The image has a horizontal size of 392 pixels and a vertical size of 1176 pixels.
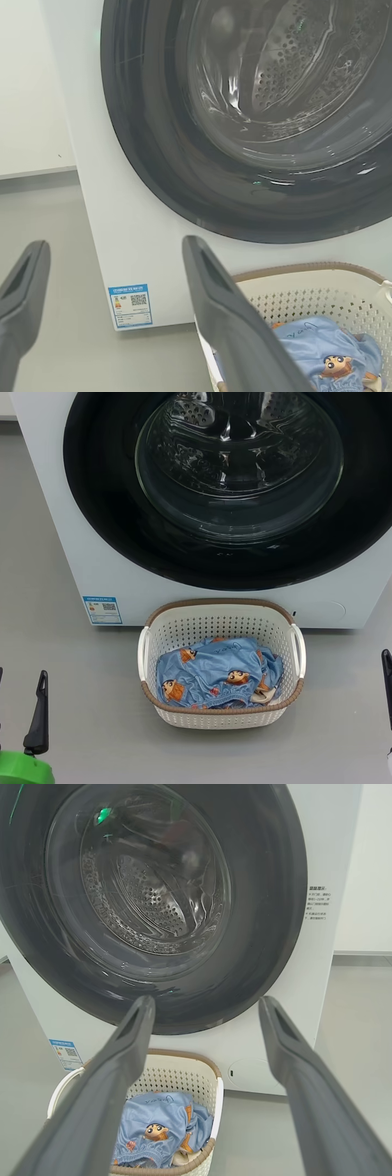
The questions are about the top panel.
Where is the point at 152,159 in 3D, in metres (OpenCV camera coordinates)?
(-0.052, -0.043, 0.416)

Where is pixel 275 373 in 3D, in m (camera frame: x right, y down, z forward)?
(0.014, 0.033, 0.071)

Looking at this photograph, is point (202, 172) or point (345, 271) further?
point (345, 271)

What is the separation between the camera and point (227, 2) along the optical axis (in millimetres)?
396

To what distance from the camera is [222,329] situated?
0.085 metres

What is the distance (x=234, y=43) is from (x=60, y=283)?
583 millimetres

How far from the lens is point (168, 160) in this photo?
0.425 metres

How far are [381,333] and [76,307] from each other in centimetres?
50.6

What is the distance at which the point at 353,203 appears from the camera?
0.500 meters

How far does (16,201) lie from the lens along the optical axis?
100.4cm

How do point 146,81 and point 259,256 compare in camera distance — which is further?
point 259,256

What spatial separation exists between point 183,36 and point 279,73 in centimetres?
15.1

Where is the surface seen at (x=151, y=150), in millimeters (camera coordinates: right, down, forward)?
(-52, -54, 410)

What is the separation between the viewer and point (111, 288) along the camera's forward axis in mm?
547

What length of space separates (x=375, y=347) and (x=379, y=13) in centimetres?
44.7

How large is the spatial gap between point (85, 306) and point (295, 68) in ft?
1.819

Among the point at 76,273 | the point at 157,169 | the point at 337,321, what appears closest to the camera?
the point at 157,169

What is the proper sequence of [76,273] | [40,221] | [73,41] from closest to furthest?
1. [73,41]
2. [76,273]
3. [40,221]

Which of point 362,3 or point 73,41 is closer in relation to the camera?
point 73,41

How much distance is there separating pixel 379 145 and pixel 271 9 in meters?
0.212

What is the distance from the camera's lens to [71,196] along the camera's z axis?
1.020m

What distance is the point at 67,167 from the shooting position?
1007 mm

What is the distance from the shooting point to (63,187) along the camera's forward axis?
3.514 ft
